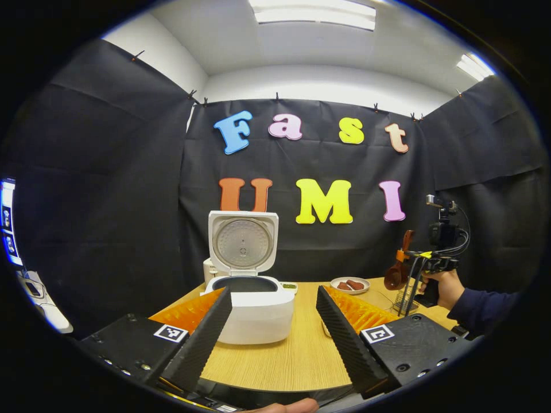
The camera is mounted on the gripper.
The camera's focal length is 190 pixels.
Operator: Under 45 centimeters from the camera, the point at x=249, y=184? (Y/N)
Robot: N
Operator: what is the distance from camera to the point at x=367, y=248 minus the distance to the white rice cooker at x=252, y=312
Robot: 68.3 centimeters
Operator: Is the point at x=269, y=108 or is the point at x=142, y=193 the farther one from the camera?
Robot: the point at x=269, y=108
